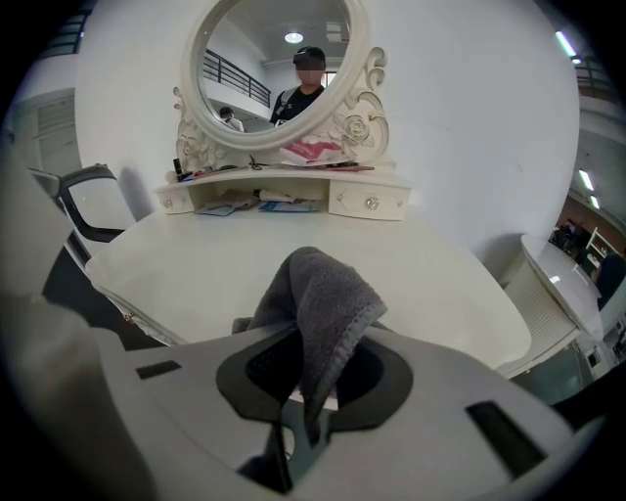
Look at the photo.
Input: Depth comparison between the dark grey cloth at (323, 295) and the surface at (314, 175): which is farther? Answer in a sentence.
Output: The surface at (314, 175) sits farther back.
Input: How far from the camera would you say the surface at (292, 173) is? No need to be exact. Answer in a sentence.
Output: It's 27cm away.
Input: Which object lies further away from the lens, the surface at (373, 217) or the surface at (201, 244)? Answer in a sentence.
Output: The surface at (373, 217) is further away.
Input: How long would a straight line from the surface at (314, 175) to the dark grey cloth at (323, 295) be? No need to be exact. Tell me briefly.
Output: Estimated: 25cm.
Input: How far is the surface at (197, 145) from where the picture was taken? No need to be exact. Tell me briefly.
Output: About 33cm from the camera.
Input: Measure the straight-line distance from the surface at (292, 173) to the surface at (420, 251). No need to be exact. Tell me briefly.
Output: Somewhere around 27cm.
Input: How much distance separates the camera from the surface at (420, 251)? No need to be exact. Tell me briefly.
Output: 22cm from the camera.
